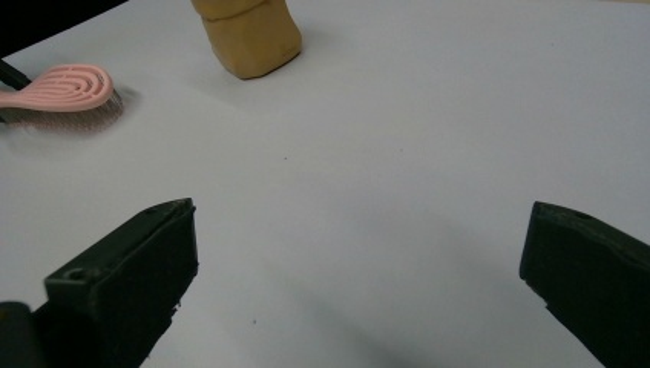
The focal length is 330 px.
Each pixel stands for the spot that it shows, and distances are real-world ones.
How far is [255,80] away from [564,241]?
0.29m

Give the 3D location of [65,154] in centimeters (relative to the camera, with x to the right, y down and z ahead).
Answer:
(-23.0, -2.6, 29.4)

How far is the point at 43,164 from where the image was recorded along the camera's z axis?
0.29 meters

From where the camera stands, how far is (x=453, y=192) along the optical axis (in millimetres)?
186

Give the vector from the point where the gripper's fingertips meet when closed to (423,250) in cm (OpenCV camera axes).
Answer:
(4.1, 2.7, 5.5)

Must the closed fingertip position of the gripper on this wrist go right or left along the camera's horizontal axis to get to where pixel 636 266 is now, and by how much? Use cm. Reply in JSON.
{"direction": "right", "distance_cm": 4.9}

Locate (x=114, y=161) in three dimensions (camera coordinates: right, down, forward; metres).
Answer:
(-0.172, -0.018, 0.272)

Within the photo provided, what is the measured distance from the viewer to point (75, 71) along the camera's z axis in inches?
12.63

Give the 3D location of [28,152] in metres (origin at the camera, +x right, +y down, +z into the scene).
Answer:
(-0.276, -0.029, 0.308)

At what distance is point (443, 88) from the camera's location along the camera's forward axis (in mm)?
250

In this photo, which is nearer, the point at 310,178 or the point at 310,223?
the point at 310,223

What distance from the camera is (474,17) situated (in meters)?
0.31

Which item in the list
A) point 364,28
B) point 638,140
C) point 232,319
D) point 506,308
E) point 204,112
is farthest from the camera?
point 364,28

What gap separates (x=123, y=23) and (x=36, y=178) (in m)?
0.33

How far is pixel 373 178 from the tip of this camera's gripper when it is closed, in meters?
0.10

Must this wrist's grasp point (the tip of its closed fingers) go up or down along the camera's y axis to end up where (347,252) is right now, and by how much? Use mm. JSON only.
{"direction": "down", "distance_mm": 29}

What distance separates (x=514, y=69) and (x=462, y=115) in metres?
0.07

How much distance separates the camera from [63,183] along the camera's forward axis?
266 mm

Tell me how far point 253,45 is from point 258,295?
0.706ft

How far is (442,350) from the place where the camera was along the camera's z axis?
5.38 inches

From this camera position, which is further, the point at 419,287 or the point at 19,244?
the point at 19,244

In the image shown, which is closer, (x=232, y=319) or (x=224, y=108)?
(x=232, y=319)

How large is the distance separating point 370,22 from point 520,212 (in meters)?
0.26

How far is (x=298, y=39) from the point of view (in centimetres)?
31.7

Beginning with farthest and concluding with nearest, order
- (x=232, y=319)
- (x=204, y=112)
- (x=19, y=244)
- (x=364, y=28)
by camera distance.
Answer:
(x=364, y=28) → (x=204, y=112) → (x=19, y=244) → (x=232, y=319)

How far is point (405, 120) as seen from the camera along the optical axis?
0.23 metres

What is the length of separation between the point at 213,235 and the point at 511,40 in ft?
0.91
